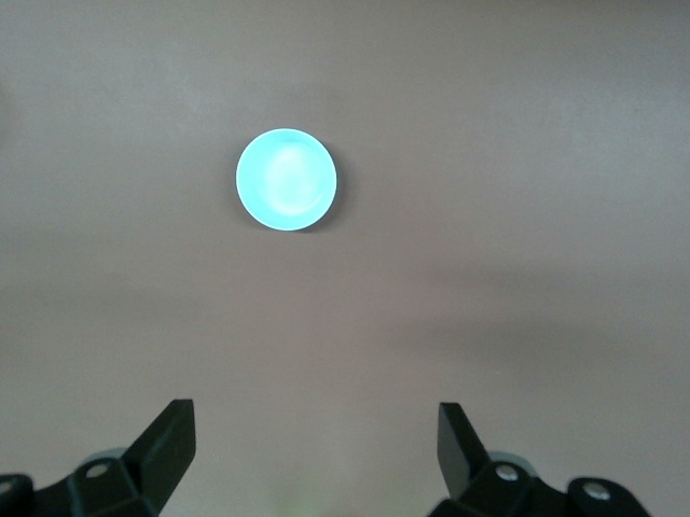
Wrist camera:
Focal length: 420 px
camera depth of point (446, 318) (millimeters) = 576
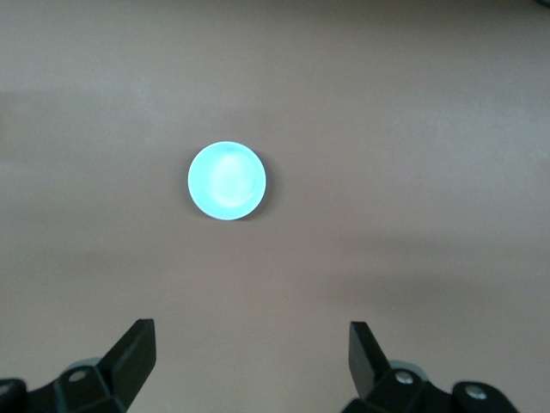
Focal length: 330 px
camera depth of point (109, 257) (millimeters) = 574
